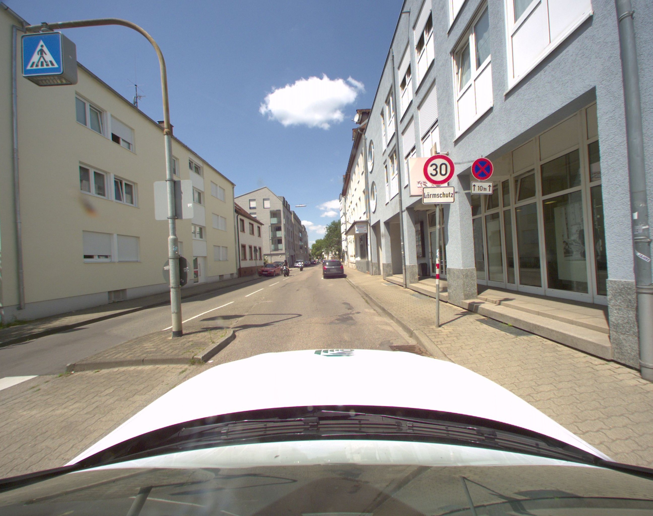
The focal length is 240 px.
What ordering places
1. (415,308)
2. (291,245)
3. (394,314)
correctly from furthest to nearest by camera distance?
1. (291,245)
2. (415,308)
3. (394,314)

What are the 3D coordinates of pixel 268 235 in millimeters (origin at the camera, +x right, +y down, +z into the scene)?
(-13488, -4420, 52418)

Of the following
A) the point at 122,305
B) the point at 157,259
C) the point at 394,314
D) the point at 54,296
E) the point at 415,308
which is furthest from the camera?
the point at 157,259

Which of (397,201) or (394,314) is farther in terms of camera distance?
(397,201)

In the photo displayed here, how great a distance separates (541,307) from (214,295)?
13.1 m

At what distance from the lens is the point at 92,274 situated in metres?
10.0

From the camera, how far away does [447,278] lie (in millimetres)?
6887

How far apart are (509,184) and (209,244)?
20.0 m

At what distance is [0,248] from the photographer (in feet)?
24.1

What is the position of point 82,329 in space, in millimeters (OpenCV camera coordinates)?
(-6820, 1968, 6701)

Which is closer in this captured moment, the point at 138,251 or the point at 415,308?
the point at 415,308

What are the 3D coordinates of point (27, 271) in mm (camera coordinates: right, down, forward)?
(-9820, 481, 7891)

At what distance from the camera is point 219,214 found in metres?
22.0

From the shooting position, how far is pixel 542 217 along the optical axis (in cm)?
559

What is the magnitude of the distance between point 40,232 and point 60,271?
1.44m

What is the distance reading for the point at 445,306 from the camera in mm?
6657

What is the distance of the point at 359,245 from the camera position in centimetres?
2454

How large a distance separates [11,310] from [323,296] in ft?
32.5

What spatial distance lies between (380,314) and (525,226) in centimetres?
858

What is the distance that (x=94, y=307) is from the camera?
10091mm

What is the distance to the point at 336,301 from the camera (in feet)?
29.7

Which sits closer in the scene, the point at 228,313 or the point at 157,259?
the point at 228,313

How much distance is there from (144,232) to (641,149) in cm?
1683
